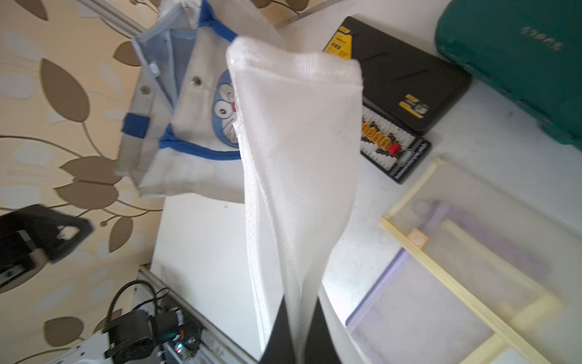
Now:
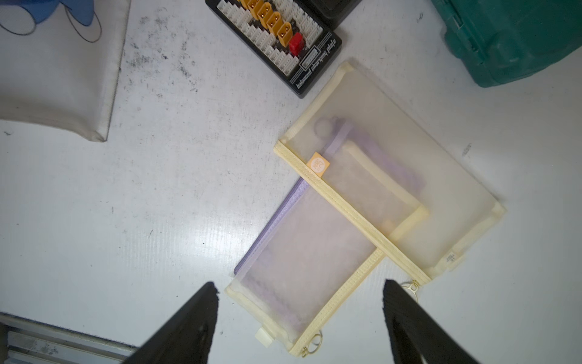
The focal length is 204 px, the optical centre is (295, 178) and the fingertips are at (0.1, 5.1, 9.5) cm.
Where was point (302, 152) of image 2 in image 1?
[402, 226]
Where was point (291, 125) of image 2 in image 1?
[393, 205]
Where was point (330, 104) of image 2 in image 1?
[425, 189]
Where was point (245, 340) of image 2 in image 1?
out of view
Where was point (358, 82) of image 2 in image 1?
[450, 171]
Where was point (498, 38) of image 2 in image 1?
out of view
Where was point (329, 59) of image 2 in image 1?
[422, 156]
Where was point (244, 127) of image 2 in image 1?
[355, 206]
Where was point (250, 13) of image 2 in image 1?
[362, 134]
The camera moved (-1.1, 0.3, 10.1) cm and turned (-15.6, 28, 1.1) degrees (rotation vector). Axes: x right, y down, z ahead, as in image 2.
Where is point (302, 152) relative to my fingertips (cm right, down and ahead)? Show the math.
Match in image 1: (402, 226)
Lens distortion: small, but non-square pixels can throw off triangulation
Depth by eye ≈ 24.0 cm
Right of the camera ≈ 0.8 cm
Down from the camera ≈ -2.9 cm
Offset = (right, down, depth) − fingertips = (0.8, -2.9, 24.0) − (0.1, 5.1, 9.5) = (0.7, -8.0, 14.5) cm
Between the fingers? no
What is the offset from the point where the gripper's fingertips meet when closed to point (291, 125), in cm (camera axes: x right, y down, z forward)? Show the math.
Match in image 1: (393, 205)
Lens distortion: small, but non-square pixels can throw off triangulation
Depth by eye ≈ 23.5 cm
Right of the camera ≈ -0.5 cm
Down from the camera ≈ -5.7 cm
Offset = (right, down, depth) − fingertips = (-0.5, -5.7, 23.5) − (0.1, 5.1, 9.5) = (-0.6, -10.8, 14.0) cm
Between the fingers? no
